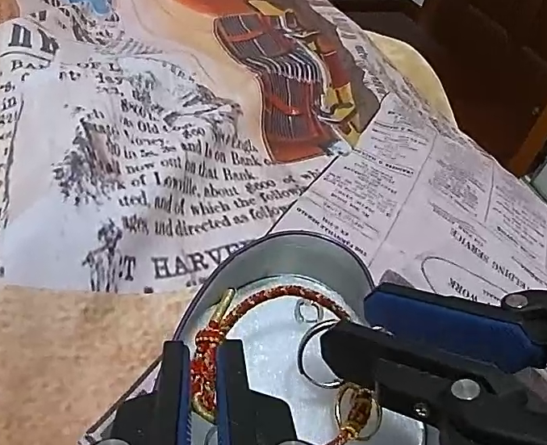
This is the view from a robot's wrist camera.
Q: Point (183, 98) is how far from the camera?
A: Its depth is about 0.274 meters.
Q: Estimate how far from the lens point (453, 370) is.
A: Looks like 0.113 meters.
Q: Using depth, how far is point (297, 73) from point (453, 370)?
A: roughly 0.270 meters
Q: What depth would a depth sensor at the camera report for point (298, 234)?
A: Roughly 0.187 meters.
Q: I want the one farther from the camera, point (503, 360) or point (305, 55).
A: I'd go with point (305, 55).
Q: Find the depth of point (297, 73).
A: The camera is 0.342 meters from point (297, 73).
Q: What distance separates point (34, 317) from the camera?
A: Maybe 0.153 meters.
